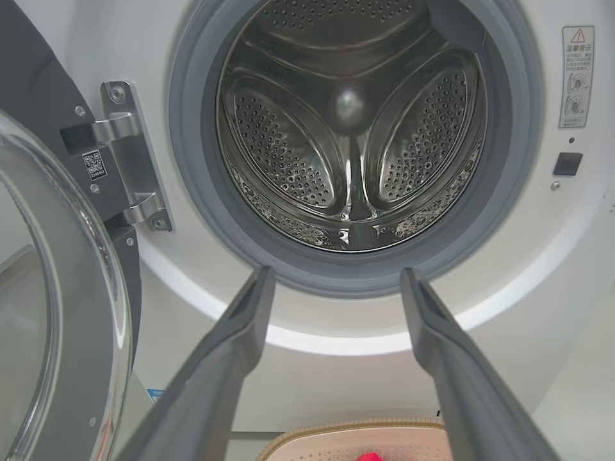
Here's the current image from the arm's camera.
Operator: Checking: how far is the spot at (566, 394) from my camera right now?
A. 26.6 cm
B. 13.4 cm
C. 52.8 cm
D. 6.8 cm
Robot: C
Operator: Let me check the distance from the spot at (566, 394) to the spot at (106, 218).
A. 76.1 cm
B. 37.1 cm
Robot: A
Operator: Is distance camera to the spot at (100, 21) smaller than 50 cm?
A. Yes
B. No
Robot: A
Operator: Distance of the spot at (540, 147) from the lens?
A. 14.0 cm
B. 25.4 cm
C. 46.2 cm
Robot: B
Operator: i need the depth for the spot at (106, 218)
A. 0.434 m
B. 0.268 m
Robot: B
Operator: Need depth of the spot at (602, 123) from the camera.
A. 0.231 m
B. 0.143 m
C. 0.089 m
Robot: A
